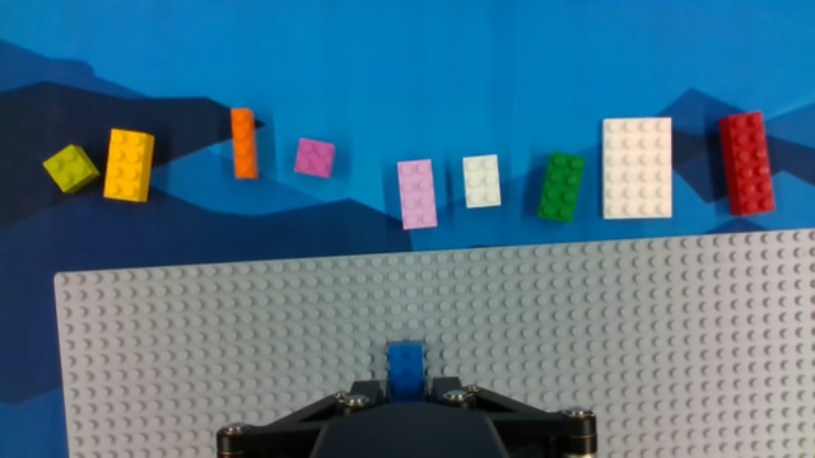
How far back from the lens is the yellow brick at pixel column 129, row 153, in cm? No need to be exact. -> Looks like 27 centimeters.
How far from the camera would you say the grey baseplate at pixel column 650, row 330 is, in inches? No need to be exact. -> Close to 11 inches.
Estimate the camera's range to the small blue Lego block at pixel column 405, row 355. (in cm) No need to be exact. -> Roughly 27 centimeters.
